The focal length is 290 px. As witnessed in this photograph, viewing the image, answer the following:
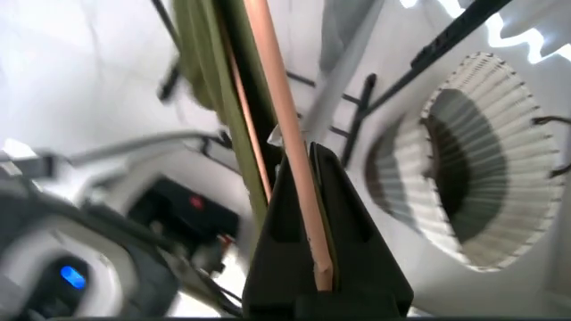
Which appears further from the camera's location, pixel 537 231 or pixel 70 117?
pixel 70 117

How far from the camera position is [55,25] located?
1.085m

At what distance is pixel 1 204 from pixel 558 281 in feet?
5.354

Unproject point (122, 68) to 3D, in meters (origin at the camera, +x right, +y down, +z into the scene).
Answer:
(-0.623, -0.355, 1.094)

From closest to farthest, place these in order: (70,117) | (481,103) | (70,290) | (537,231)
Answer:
(70,290)
(537,231)
(481,103)
(70,117)

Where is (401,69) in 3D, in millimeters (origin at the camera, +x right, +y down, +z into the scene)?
(487, -376, 1189)

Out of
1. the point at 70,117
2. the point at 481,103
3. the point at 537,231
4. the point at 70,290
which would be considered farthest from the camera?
the point at 70,117

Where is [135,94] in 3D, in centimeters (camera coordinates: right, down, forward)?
(-56.8, -24.8, 108.5)

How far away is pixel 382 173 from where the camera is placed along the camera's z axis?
0.915 metres

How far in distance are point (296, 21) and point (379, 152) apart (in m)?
0.654

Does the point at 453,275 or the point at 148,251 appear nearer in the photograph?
the point at 148,251

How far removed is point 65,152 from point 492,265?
52.43 inches

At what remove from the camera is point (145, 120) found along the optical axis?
1.075m

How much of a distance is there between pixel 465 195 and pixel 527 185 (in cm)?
22.7

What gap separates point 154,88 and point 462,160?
1.154 meters

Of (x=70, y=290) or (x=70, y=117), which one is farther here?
(x=70, y=117)

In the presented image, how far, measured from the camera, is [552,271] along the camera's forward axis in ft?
3.637

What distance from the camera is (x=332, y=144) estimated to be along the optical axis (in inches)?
44.11

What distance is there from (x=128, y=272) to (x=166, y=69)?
3.104 ft

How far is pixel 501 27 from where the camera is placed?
1.203 meters

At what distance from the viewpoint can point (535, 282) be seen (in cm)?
110.7

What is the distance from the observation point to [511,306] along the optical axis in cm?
109.6

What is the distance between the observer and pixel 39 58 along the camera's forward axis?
1058 mm
